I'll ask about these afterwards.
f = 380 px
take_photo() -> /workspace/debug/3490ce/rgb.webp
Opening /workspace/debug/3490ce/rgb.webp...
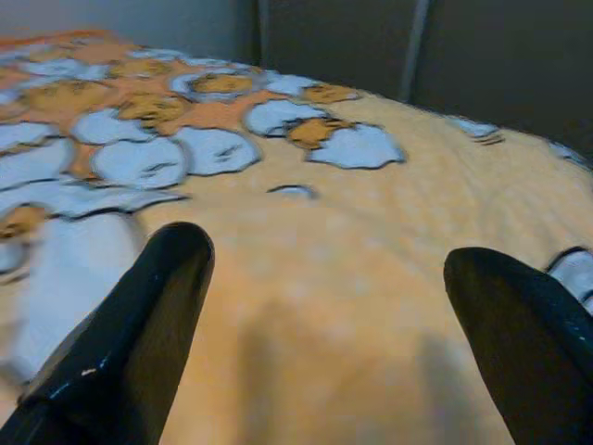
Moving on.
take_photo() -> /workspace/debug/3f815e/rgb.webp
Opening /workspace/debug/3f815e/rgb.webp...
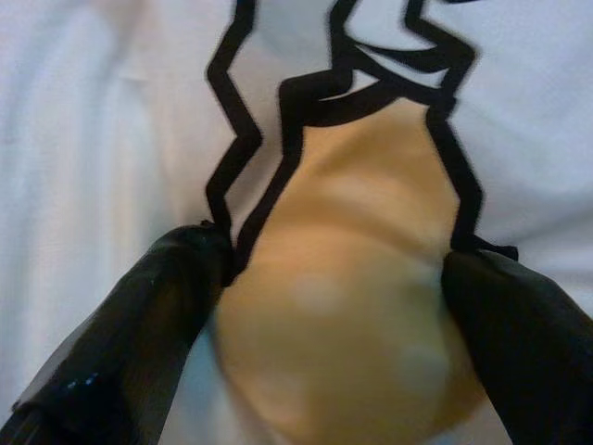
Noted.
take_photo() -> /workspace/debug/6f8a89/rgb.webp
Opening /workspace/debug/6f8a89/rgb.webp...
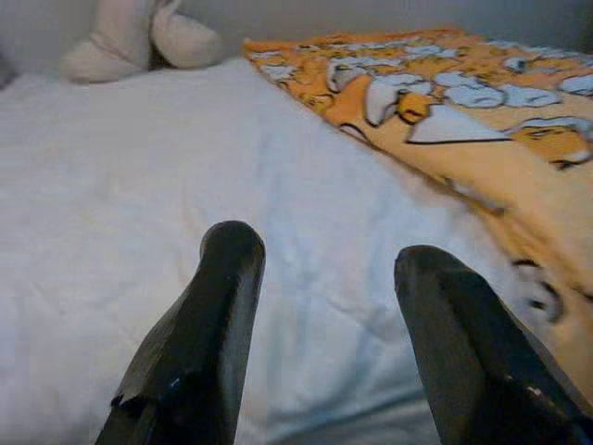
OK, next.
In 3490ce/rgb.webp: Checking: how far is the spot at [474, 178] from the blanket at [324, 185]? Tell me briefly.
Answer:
Somewhere around 0.170 metres.
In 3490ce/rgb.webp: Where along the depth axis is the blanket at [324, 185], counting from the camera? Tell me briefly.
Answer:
Roughly 0.390 metres from the viewpoint.
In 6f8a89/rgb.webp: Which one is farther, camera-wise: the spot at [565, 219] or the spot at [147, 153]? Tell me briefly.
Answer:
My answer is the spot at [147, 153].
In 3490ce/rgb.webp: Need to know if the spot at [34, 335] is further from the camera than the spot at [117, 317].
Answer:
Yes
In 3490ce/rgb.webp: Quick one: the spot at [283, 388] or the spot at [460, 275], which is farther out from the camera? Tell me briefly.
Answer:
Probably the spot at [283, 388].
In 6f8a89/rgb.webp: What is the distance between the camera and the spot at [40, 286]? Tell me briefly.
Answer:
Somewhere near 0.352 metres.
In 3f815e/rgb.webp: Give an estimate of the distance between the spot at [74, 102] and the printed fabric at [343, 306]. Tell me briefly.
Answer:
~0.100 metres
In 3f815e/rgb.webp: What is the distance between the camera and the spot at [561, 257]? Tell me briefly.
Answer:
Depth: 0.096 metres.
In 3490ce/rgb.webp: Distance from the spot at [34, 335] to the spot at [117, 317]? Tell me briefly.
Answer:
~0.154 metres
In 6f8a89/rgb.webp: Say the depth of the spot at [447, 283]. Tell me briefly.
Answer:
Roughly 0.077 metres.
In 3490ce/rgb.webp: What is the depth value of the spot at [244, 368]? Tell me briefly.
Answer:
Close to 0.162 metres.
